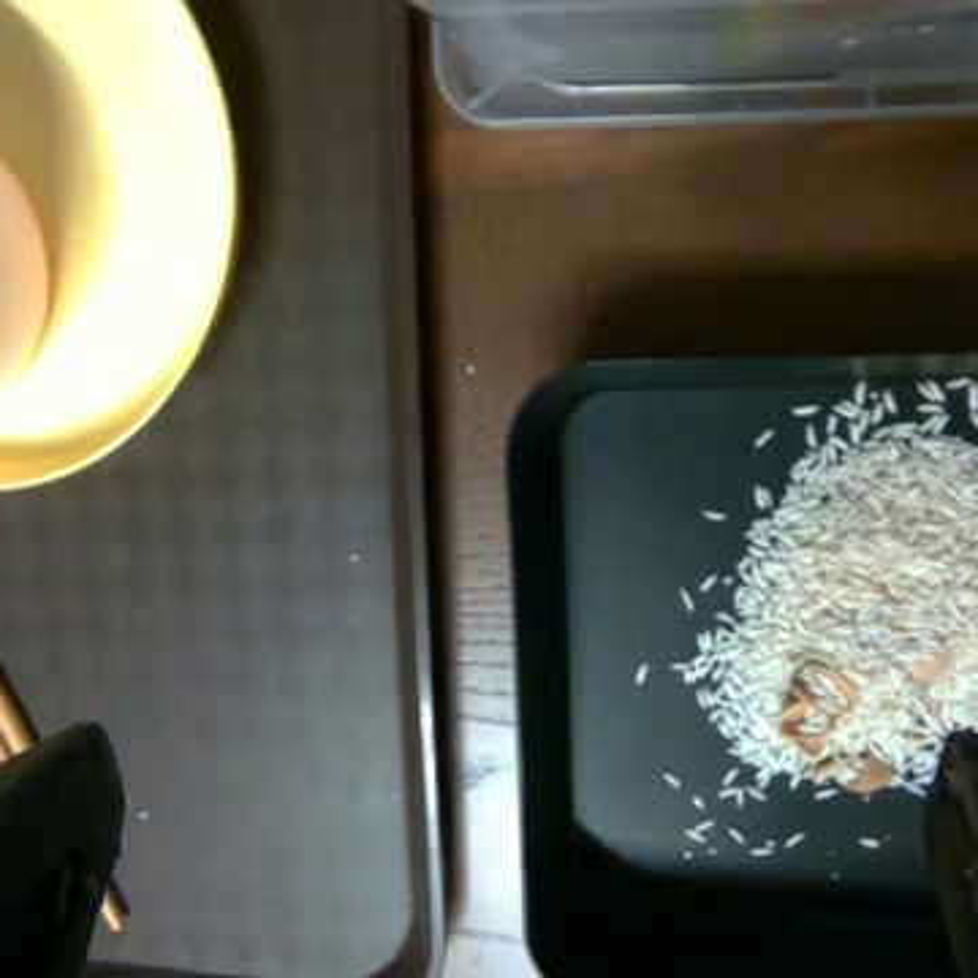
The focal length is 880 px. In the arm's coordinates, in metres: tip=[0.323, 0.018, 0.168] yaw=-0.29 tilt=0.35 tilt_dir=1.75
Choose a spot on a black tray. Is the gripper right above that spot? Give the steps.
Black tray: pixel (634, 457)
Going straight down, the gripper lands at: (611, 536)
Gap right in the image ≈ 0.006 m
Gap up in the image ≈ 0.024 m
Image right, in the arm's axes = (cos(yaw), sin(yaw)) = (cos(-0.29), sin(-0.29)) = (0.958, -0.286)
Image up, in the arm's axes = (-sin(yaw), cos(yaw)) = (0.286, 0.958)
Move = gap right * image right + gap up * image up = 0.006 * (0.958, -0.286) + 0.024 * (0.286, 0.958) = (0.013, 0.021) m
Goal = tip + move = (0.323, 0.018) + (0.013, 0.021) = (0.336, 0.039) m
Distance to move = sqrt(0.013^2 + 0.021^2) = 0.025 m
Lined up (within 0.02 m)? 0.025 >= 0.02, so no
